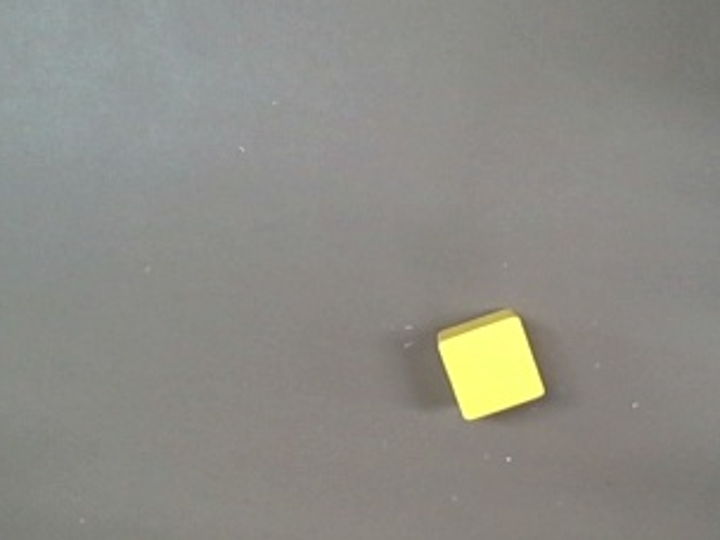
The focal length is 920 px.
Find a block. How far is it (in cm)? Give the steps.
Pixel: (493, 365)
Opposite edges: (475, 319), (506, 413)
Span in pixels = √((506 - 475)² + (413 - 319)²) = 99 px
Real span ≈ 5.7 cm
Distance from the camera = focal length × real span / span in pixels = 920 × 5.7 / 99 = 53.0 cm
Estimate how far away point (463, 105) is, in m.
0.560
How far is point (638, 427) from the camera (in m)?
0.580
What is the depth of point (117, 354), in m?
0.580
